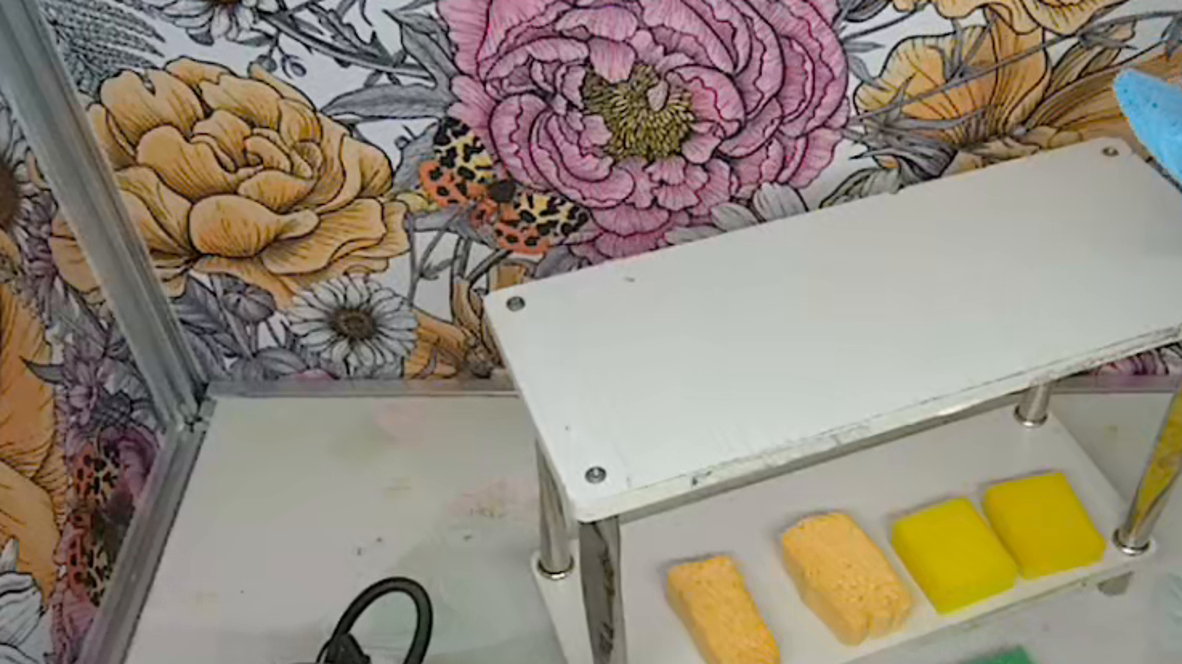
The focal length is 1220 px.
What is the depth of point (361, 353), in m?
1.26
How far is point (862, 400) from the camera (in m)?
0.75
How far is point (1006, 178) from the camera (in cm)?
91.4
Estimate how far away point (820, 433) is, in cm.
73.5
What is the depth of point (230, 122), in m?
1.06
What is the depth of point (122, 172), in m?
1.09
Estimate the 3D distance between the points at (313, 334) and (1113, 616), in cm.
82.5
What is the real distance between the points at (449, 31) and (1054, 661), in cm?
73.0
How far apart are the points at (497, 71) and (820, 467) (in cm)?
43.9
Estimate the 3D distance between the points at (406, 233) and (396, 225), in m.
0.01
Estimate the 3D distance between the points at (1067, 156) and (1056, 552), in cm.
32.2
